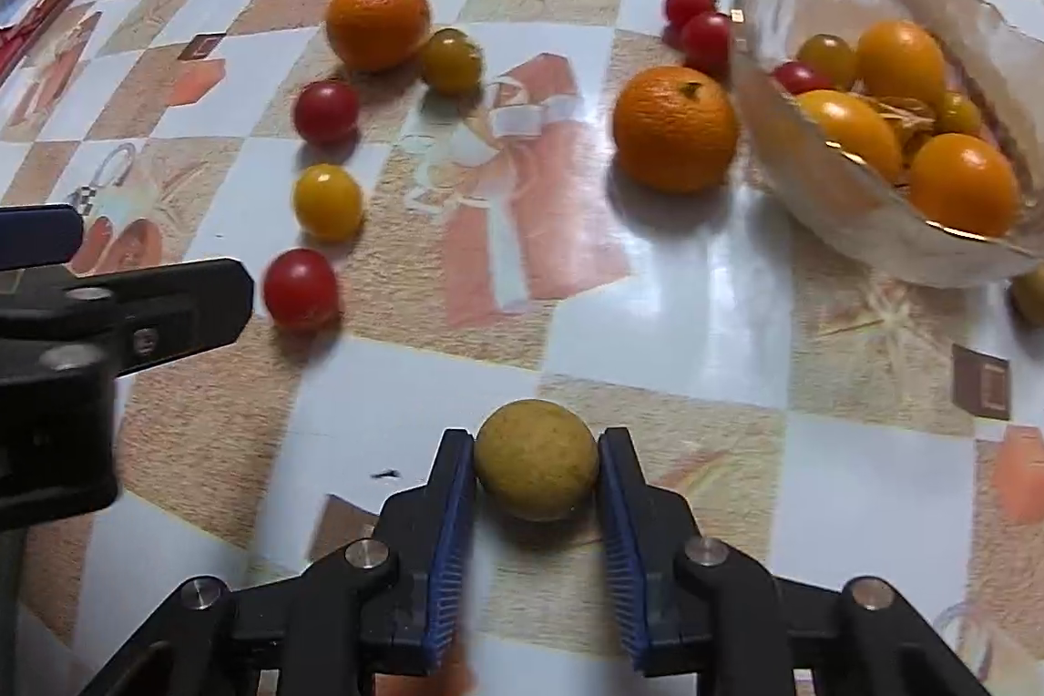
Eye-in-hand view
Operator: need width of the dull yellow round fruit at x=534, y=447
Robot: 25 millimetres
Operator: From where this photo was taken, how far away is the red tomato at x=301, y=287?
Robot: 137 millimetres
Operator: How far off is the yellow tomato at x=326, y=196 from whoever took this picture?
Robot: 149 millimetres
